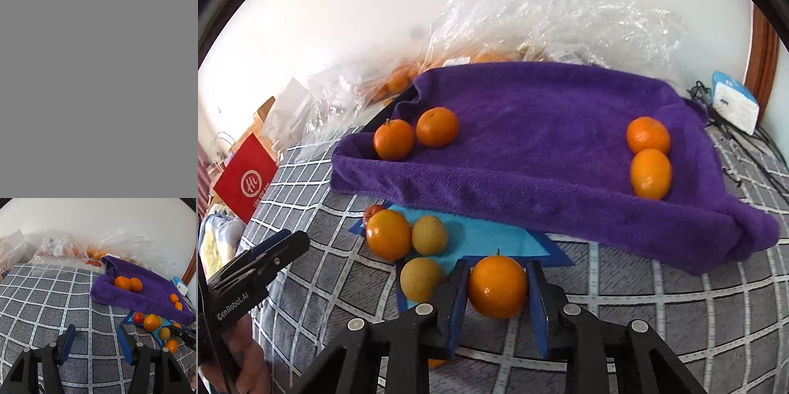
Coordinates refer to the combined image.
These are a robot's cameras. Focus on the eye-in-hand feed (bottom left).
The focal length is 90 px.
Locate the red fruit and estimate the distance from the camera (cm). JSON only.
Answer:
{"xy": [138, 317], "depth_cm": 15.8}

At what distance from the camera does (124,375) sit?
0.286ft

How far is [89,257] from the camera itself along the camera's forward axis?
1.235 ft

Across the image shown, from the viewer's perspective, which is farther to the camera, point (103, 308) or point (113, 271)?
point (113, 271)

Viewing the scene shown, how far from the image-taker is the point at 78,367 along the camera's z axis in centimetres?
8.7

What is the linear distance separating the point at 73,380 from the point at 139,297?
17.9 centimetres

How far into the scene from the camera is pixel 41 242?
37.8 centimetres

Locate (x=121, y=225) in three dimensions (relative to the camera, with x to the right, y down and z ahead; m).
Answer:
(0.117, -0.349, 0.348)

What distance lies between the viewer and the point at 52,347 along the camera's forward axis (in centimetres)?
6.5

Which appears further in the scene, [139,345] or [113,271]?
[113,271]

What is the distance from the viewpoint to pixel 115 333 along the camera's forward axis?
13.9 cm

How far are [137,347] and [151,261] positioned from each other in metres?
0.46

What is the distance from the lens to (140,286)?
8.87 inches

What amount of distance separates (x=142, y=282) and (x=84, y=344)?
28.0cm

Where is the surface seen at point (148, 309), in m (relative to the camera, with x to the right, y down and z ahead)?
(0.112, 0.028, 0.181)

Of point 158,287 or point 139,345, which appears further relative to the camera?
point 158,287

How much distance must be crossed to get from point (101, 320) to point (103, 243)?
342mm

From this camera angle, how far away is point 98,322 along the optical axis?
14.7 cm
